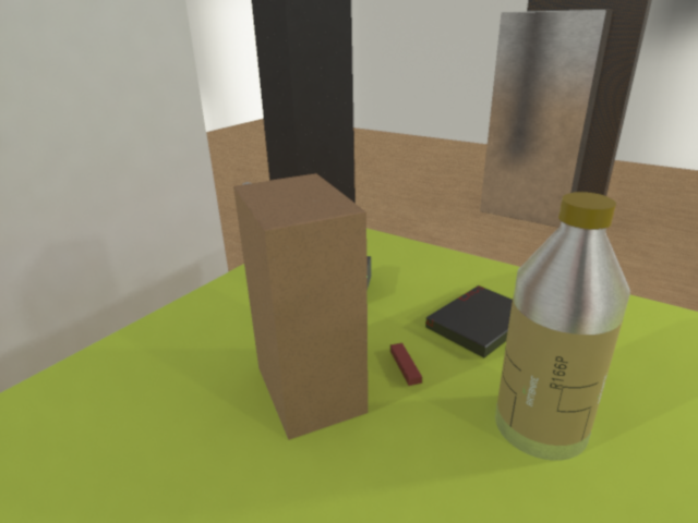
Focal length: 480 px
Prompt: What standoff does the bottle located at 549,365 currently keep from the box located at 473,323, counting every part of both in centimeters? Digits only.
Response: 5.0

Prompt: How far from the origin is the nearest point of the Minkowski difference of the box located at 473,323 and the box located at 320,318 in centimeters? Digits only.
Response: 10.5

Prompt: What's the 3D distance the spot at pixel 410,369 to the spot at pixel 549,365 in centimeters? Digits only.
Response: 13.8

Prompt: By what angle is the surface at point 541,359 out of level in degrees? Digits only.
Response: 90

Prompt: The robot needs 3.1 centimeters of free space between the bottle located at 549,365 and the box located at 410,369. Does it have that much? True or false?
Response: true

